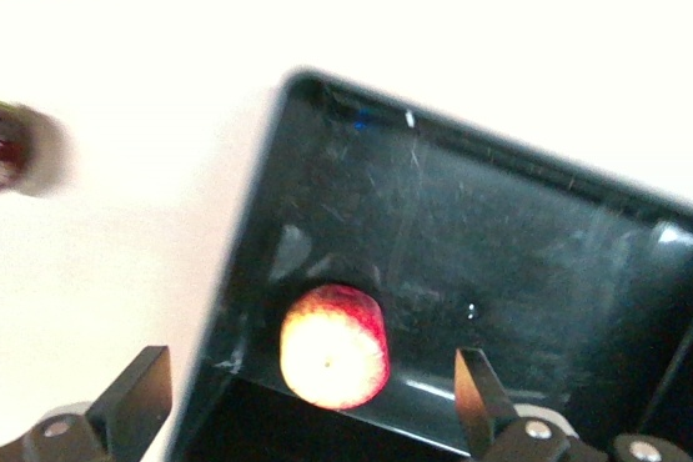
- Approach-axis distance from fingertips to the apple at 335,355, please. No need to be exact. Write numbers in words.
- one hundred sixteen millimetres
